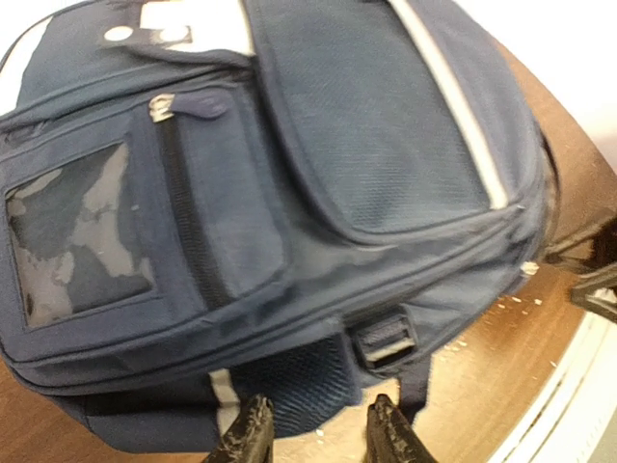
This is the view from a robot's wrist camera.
Lining up with the bag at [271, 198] — what's the left/right and up/down move for the gripper? -> 0.022m to the left, 0.046m up.
Lining up with the zipper at [202, 264] — what's the left/right and up/down move for the gripper? -> 0.050m to the left, 0.023m up.
Does the strap at [415, 378] appear on the right-hand side relative to the gripper? Reply YES or NO. -> YES.
How far in the gripper's pointing direction does the zipper at [202, 264] lie beyond the fingertips? -> 0.053m.
